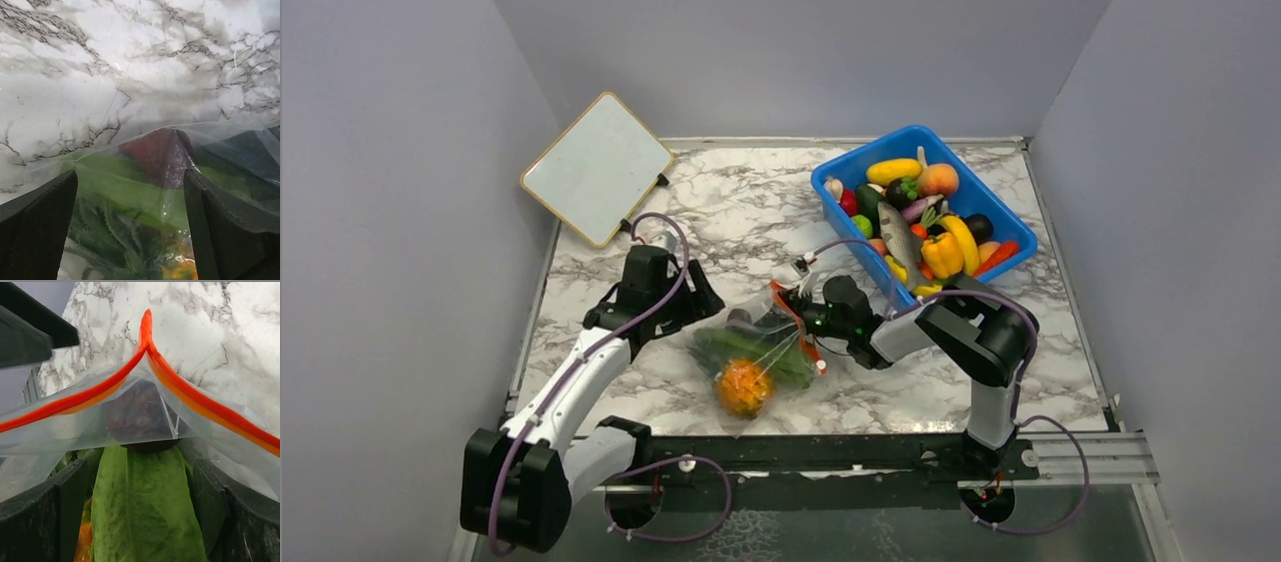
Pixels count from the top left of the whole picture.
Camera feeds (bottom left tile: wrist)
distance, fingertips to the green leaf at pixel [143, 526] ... 3cm.
